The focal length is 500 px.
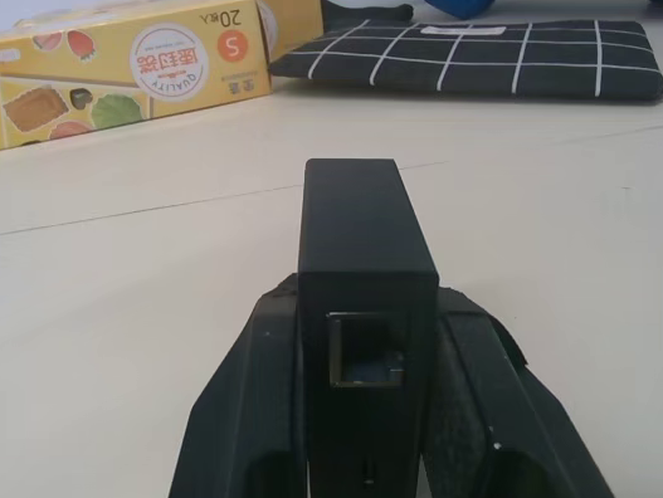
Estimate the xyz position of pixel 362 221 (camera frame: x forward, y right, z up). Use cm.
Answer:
(8.7, 0.5, 0.5)

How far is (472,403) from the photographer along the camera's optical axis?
0.063 meters

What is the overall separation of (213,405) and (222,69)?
283mm

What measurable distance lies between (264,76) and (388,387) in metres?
0.280

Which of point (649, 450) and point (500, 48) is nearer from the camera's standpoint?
point (649, 450)

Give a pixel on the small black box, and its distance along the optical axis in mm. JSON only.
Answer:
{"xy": [362, 325], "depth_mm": 72}

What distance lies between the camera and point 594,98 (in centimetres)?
25.4

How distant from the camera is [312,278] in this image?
70 millimetres

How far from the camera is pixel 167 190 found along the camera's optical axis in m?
0.221

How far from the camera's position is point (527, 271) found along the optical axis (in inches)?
5.69

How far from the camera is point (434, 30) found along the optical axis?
0.335m

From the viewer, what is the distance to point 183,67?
0.986ft

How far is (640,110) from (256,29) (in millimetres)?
214

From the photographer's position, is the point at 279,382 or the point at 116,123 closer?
the point at 279,382

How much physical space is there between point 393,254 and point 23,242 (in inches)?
7.07

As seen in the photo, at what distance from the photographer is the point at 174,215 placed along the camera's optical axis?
200 millimetres

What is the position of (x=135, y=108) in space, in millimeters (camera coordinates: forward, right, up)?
(304, -122, 87)

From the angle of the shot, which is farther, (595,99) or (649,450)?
(595,99)
